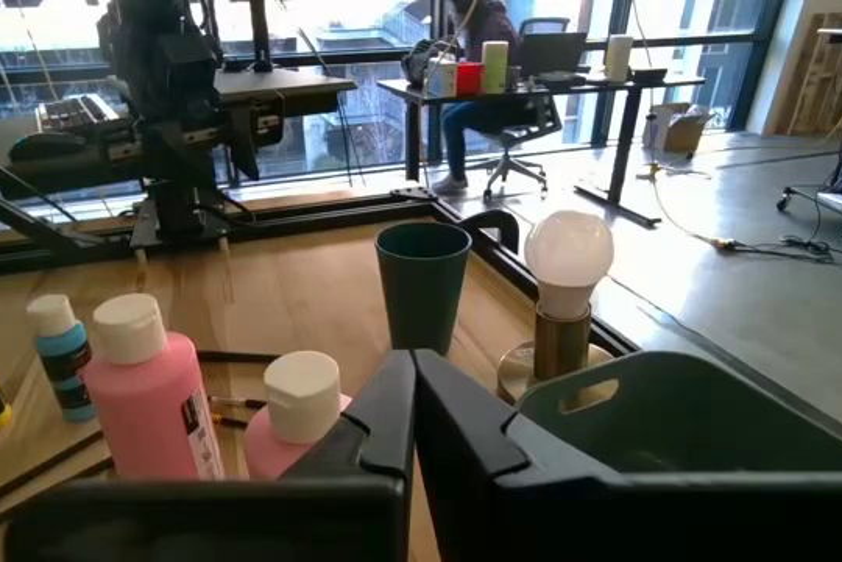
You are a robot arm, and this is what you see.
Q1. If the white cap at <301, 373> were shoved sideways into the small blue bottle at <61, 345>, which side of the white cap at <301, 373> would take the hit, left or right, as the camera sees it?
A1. Left

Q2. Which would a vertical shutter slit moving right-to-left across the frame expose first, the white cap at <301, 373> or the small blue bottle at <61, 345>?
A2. The white cap

